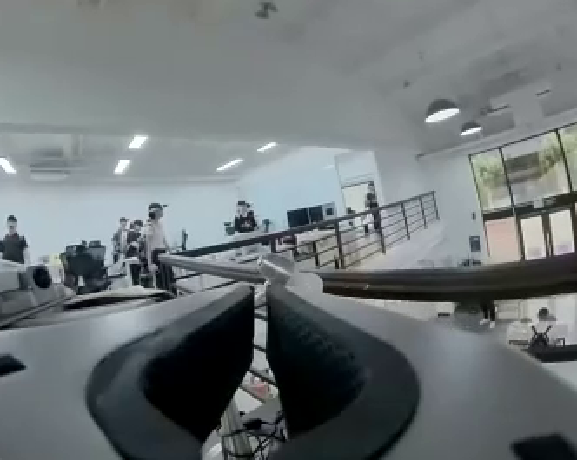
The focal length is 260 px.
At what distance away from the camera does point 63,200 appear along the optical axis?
4.41 m

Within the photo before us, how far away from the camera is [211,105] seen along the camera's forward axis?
2562mm

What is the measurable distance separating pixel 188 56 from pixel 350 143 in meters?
3.02

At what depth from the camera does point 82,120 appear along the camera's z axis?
1.71 meters

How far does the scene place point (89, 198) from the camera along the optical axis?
473.2 cm

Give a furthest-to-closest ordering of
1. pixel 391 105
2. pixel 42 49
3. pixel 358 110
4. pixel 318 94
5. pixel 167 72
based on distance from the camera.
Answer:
pixel 391 105, pixel 358 110, pixel 318 94, pixel 167 72, pixel 42 49

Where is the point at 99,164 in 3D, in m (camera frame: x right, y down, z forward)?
(-4.075, -1.235, 4.727)

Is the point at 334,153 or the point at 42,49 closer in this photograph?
the point at 42,49

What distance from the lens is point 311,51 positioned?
3329 millimetres

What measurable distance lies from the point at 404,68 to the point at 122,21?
4.49m

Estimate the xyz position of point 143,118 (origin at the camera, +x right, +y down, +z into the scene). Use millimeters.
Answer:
(-1376, -997, 2091)

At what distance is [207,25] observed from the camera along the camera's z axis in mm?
2330

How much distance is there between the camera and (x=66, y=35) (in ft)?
4.66

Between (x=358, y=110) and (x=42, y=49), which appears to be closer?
(x=42, y=49)

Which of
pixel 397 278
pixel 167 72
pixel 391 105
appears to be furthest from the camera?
pixel 391 105

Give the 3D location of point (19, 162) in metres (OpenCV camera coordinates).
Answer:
(-5.481, -1.015, 3.708)

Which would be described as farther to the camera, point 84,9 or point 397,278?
point 84,9

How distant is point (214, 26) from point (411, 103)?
4637 mm

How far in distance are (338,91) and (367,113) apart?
93.8cm

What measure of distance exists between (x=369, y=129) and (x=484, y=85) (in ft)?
10.21

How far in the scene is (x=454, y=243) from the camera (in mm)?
7259

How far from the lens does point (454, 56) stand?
11.887 ft

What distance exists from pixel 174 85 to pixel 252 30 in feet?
4.73
